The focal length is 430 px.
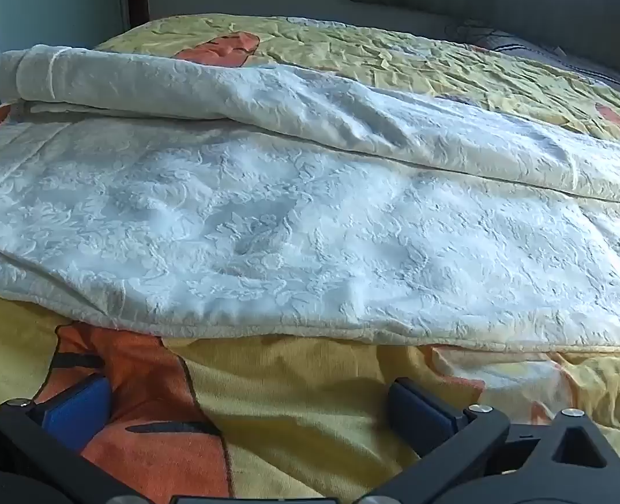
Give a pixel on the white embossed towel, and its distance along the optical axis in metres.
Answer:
[260, 224], 0.192 metres

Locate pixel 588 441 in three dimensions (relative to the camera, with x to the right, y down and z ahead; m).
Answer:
(0.063, 0.039, 0.074)

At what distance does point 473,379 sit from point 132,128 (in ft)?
0.784

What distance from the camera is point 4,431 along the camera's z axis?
0.067 m

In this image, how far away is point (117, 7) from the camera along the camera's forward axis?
1198mm

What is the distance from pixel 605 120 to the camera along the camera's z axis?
49.9 cm

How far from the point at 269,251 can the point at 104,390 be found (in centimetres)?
8.6

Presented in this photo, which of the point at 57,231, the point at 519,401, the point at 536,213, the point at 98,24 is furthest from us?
the point at 98,24

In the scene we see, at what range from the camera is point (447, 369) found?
146 mm

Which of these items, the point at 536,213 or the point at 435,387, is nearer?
the point at 435,387

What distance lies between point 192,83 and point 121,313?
167 millimetres

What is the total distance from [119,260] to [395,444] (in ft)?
0.416

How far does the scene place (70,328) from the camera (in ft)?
0.474

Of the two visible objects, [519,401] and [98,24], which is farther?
[98,24]

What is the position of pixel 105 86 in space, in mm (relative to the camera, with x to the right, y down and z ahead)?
(-132, -113, 250)

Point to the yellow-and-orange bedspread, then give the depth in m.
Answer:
(307, 414), 0.134 m

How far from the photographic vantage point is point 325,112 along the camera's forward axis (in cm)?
26.6

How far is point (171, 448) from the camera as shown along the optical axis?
116 millimetres

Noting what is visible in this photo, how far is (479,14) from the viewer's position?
1.241 m
